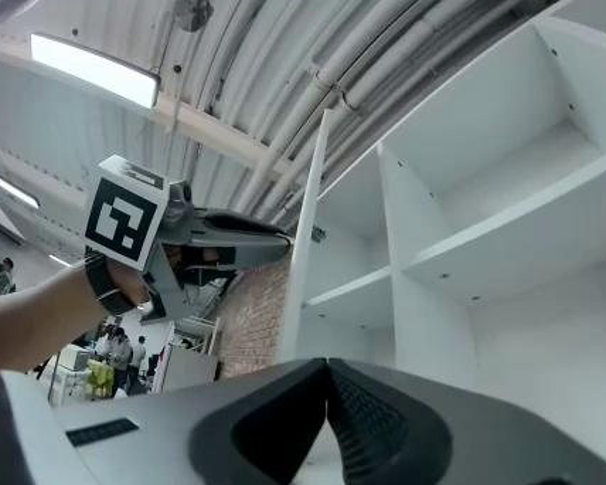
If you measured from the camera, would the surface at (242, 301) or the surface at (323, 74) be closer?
surface at (323, 74)
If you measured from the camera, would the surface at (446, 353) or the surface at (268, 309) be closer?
surface at (446, 353)
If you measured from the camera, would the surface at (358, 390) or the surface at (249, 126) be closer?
surface at (358, 390)
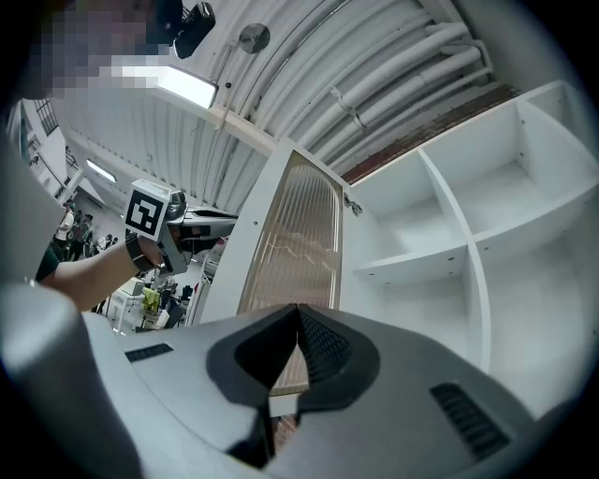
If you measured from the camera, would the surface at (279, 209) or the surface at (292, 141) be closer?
surface at (279, 209)
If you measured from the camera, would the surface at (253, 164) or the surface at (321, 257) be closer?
surface at (321, 257)
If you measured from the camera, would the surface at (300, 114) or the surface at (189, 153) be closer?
surface at (300, 114)
